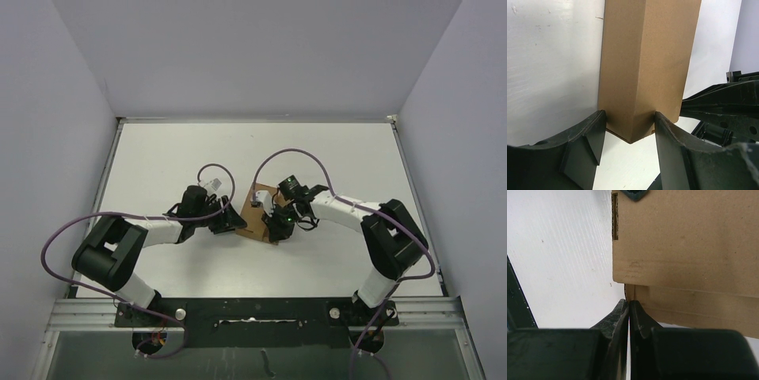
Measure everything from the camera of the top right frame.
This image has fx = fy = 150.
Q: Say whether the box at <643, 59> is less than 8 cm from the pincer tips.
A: yes
